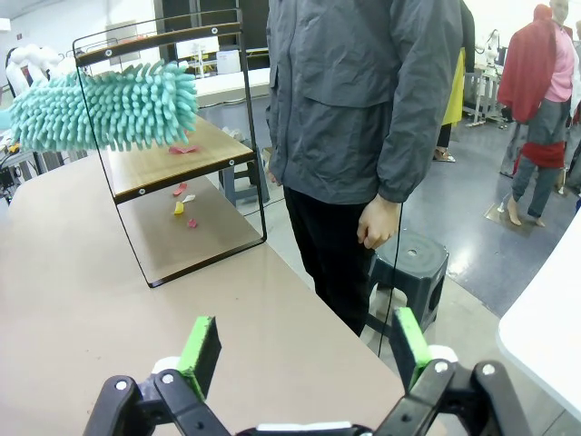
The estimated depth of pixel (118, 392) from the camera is 8.4 cm.
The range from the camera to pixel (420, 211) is 209.3 cm.
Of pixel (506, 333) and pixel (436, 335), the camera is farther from pixel (436, 335).
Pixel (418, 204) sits 216.1 cm from the camera.
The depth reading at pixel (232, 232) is 57.8 cm.
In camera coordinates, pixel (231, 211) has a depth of 63.9 cm.
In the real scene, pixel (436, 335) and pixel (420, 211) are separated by 102.6 cm, point to point.
